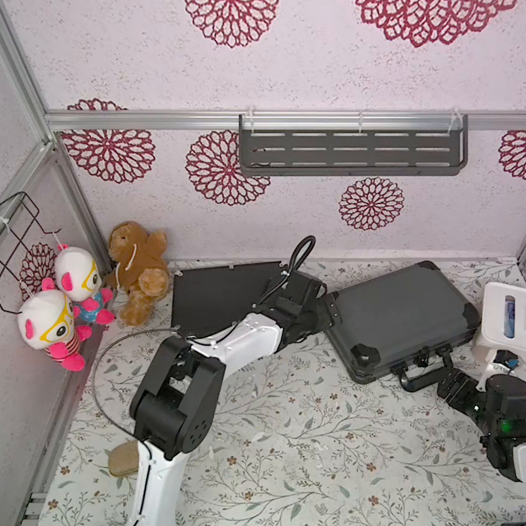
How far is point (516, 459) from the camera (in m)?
0.650
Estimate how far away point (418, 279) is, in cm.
107.5
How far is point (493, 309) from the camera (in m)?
1.037
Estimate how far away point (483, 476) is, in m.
0.865
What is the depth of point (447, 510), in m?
0.825
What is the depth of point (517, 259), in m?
1.267
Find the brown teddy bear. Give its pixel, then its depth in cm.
(141, 274), 100.2 cm
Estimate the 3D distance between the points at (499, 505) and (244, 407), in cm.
53.9
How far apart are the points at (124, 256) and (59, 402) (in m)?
0.381
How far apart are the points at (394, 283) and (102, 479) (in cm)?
75.8
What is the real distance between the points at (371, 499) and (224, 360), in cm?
46.2
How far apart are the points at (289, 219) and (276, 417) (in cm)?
52.8
